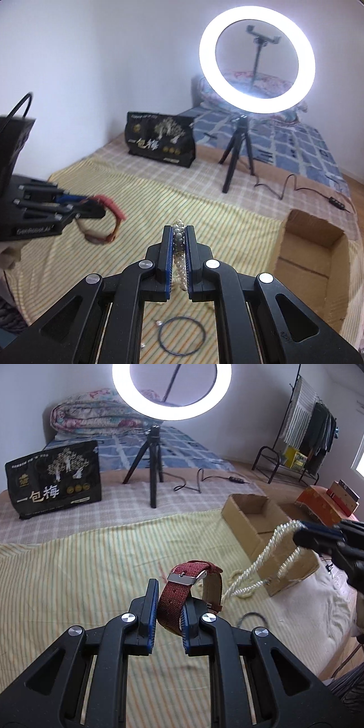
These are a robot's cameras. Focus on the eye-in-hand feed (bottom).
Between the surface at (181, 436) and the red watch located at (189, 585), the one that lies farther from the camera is the surface at (181, 436).
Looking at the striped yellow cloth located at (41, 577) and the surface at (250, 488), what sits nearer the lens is the striped yellow cloth located at (41, 577).
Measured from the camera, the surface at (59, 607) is 201 mm away.
